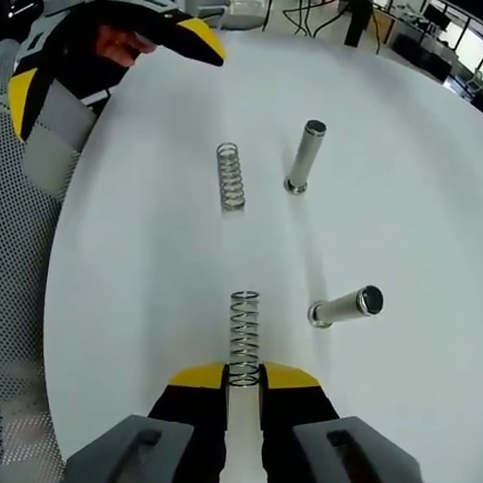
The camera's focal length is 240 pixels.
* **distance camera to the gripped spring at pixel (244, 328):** 12.9 cm
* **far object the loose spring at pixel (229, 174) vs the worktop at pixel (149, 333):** the loose spring
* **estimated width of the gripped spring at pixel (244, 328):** 1.5 cm
